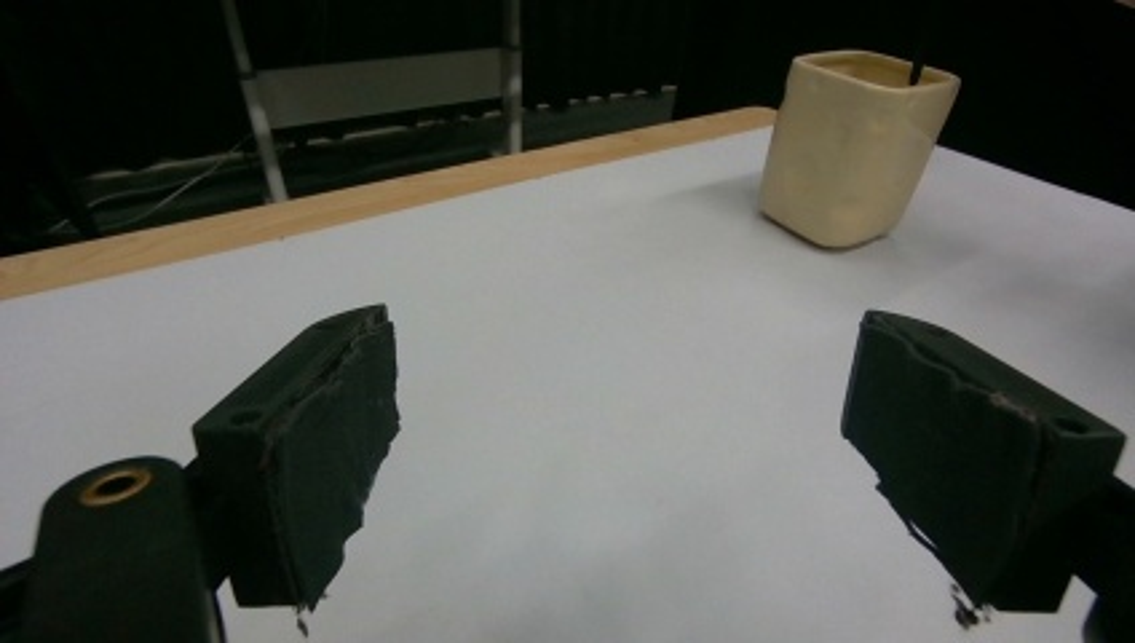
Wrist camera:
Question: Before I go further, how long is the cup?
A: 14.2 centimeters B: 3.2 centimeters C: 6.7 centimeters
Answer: A

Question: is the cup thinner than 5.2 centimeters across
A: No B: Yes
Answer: A

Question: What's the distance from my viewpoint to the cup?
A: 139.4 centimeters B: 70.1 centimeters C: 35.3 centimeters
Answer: C

